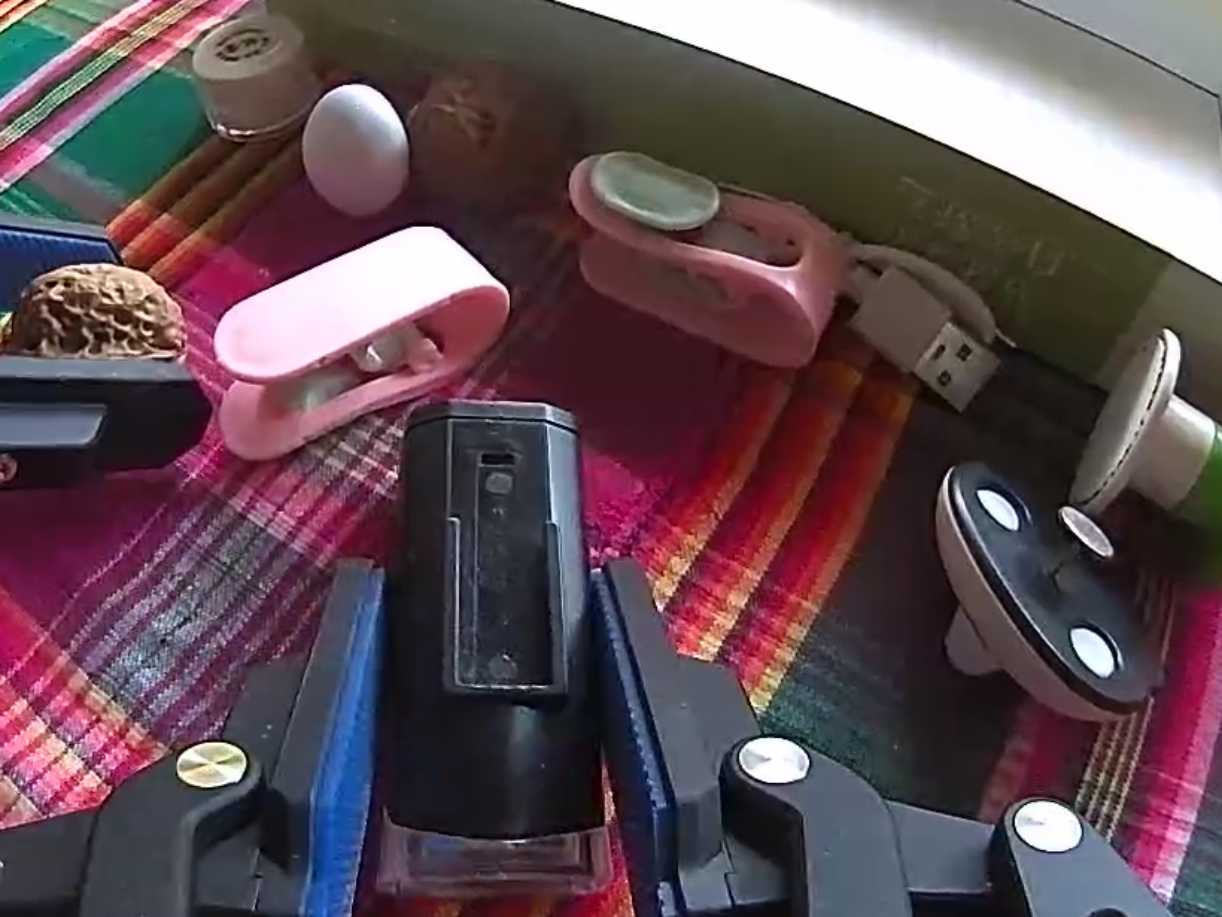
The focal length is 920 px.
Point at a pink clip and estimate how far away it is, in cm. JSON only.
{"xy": [382, 322], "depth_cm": 13.6}
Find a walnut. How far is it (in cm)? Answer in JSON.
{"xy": [76, 309], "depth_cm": 13.7}
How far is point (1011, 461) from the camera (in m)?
0.138
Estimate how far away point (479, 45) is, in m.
0.181
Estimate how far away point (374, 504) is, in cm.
14.2
